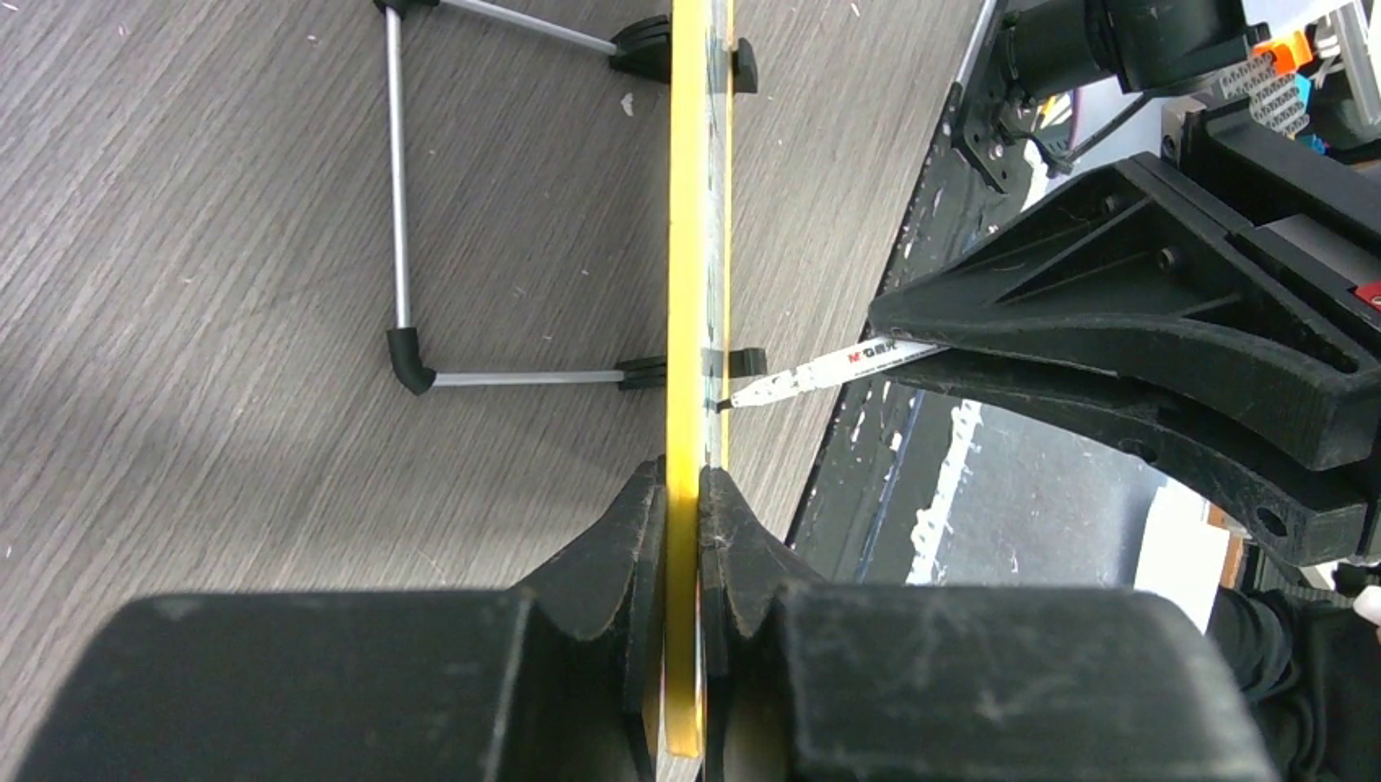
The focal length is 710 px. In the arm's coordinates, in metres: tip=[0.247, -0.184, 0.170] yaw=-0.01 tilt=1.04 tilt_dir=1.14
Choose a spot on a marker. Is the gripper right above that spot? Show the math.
Marker: pixel (880, 354)
Going straight down, the gripper lands at: (453, 450)
Offset right in the image ~ 0.090 m
Offset up in the image ~ 0.033 m
Image right, in the arm's axes = (cos(yaw), sin(yaw)) = (cos(-0.01), sin(-0.01)) = (1.000, -0.010)
Image up, in the arm's axes = (-sin(yaw), cos(yaw)) = (0.010, 1.000)
Move = offset right * image right + offset up * image up = 0.090 * (1.000, -0.010) + 0.033 * (0.010, 1.000) = (0.090, 0.032) m
Goal = tip + move = (0.247, -0.184) + (0.090, 0.032) = (0.337, -0.152) m
Length of the move = sqrt(0.090**2 + 0.032**2) = 0.096 m
Lined up (within 0.02 m)? 0.096 >= 0.02, so no
